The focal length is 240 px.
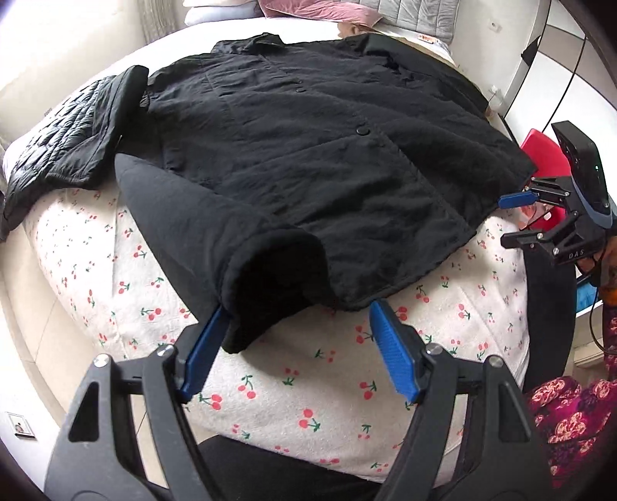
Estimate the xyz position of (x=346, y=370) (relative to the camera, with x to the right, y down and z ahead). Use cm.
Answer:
(3.5, 9.4, 15.5)

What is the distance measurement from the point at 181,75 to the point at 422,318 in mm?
602

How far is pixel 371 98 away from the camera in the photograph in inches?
12.82

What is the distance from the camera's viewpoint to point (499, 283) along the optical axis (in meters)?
0.193

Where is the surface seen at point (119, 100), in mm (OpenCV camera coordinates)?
(-256, -203, 217)

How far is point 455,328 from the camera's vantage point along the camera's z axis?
170 millimetres

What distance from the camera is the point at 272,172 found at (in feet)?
0.752

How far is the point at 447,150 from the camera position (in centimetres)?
27.0

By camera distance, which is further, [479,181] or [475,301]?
[479,181]

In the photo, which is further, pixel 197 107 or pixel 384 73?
pixel 384 73

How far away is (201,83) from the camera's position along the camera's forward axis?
348 millimetres

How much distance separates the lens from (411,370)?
65 millimetres

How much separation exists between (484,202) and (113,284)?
0.448 m

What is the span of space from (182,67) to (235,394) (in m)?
0.605

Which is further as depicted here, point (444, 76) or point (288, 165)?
point (444, 76)

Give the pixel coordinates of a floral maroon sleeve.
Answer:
(567, 420)

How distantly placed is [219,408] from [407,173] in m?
0.292

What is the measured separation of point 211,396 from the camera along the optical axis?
0.454ft
